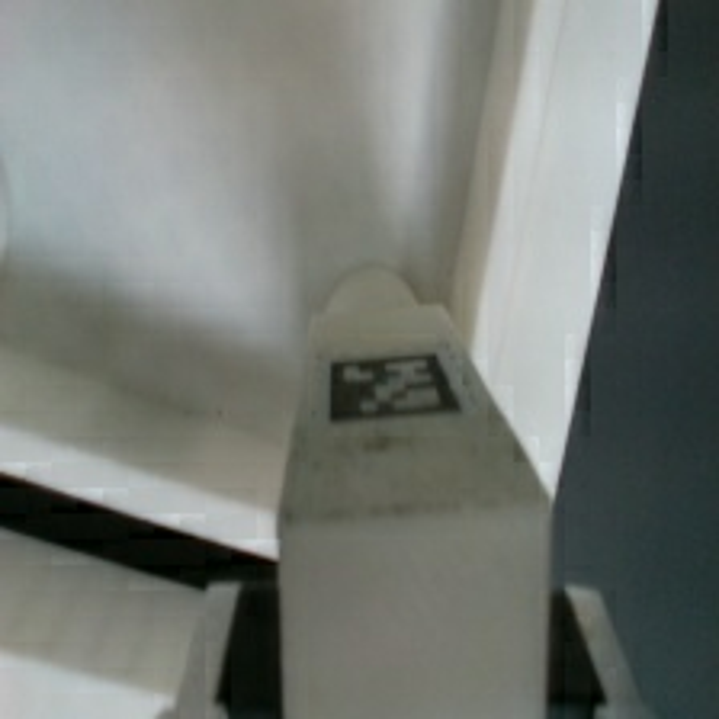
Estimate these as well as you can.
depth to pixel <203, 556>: 152 mm
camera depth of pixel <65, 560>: 143 mm
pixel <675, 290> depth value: 155 mm
